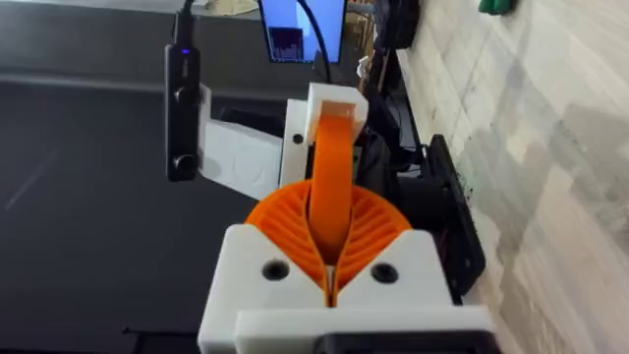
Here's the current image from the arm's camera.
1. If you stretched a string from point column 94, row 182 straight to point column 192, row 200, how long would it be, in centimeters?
79.4 cm
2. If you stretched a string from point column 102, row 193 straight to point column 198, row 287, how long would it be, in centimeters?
114.5 cm
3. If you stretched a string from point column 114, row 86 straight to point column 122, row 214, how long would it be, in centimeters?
151.4 cm
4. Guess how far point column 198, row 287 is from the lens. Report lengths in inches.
91.9 in
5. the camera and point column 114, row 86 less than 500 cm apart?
yes
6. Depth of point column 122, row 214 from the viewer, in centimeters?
265.8 cm
